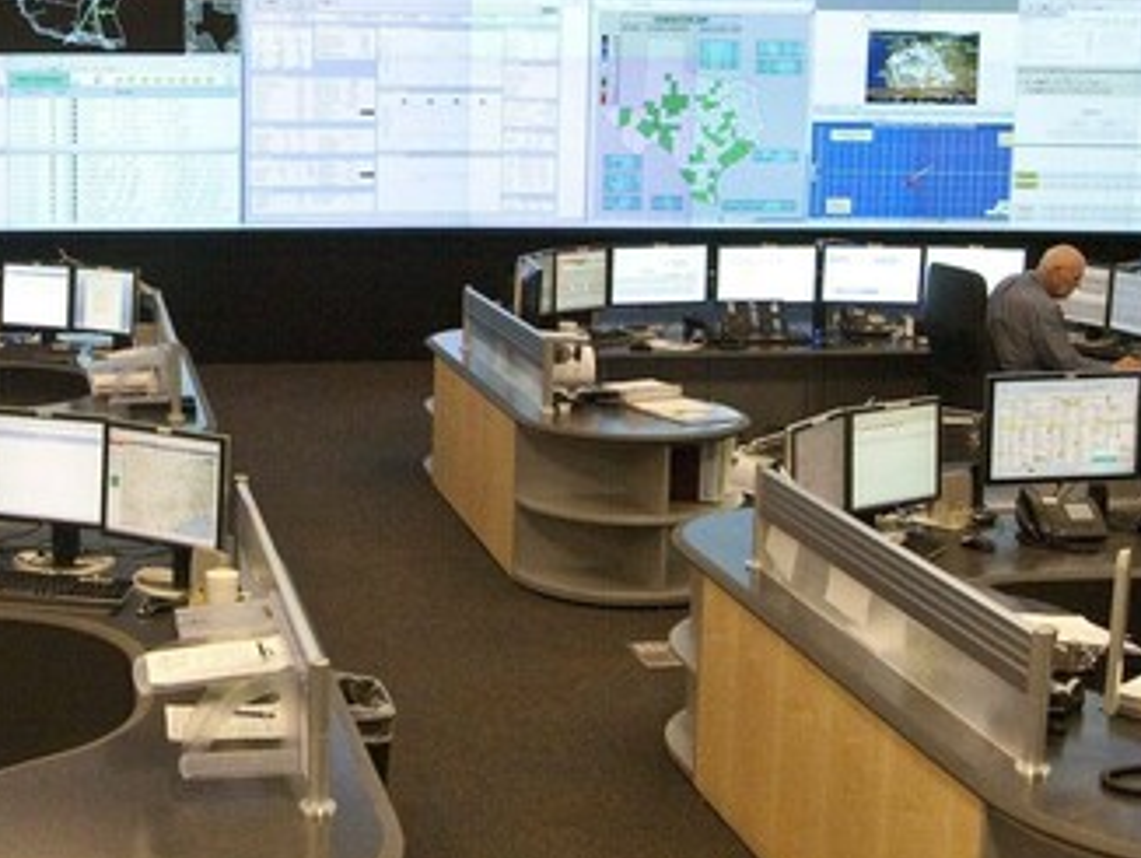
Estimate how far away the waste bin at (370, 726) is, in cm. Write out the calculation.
Edges: (338, 673), (389, 779)
Actual size ≈ 24.8 cm
Size in pixels = sqrt((389 - 338)^2 + (779 - 673)^2) = 118 px
Focal length ≈ 1940 px
Distance from the camera = focal length * actual size / size in pixels = 1940 * 24.8 / 118 = 407.7 cm
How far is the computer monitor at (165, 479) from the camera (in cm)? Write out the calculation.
Edges: (103, 487), (227, 487)
Actual size ≈ 29.0 cm
Size in pixels = 227 - 103 = 124 px
Distance from the camera = focal length * actual size / size in pixels = 1940 * 29.0 / 124 = 453.7 cm
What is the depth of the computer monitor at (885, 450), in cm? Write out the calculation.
Edges: (891, 402), (891, 511)
Actual size ≈ 28.9 cm
Size in pixels = 511 - 402 = 109 px
Distance from the camera = focal length * actual size / size in pixels = 1940 * 28.9 / 109 = 514.4 cm
